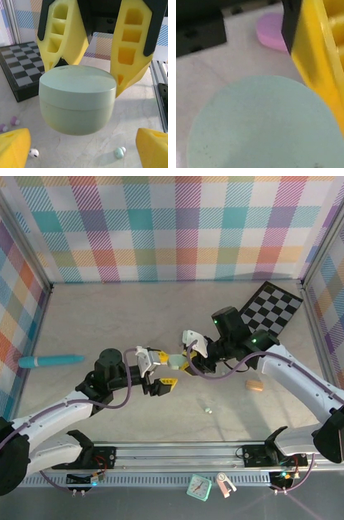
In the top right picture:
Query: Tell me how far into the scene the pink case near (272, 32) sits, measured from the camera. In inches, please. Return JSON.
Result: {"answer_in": 15.5}
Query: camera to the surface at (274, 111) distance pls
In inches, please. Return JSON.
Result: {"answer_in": 3.3}
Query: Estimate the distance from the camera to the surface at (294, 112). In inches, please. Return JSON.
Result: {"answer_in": 3.2}
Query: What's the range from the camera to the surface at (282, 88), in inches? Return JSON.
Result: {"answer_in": 3.3}
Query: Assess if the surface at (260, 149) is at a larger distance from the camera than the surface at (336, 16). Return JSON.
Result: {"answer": false}
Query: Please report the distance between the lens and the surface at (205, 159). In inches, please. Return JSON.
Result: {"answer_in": 3.2}
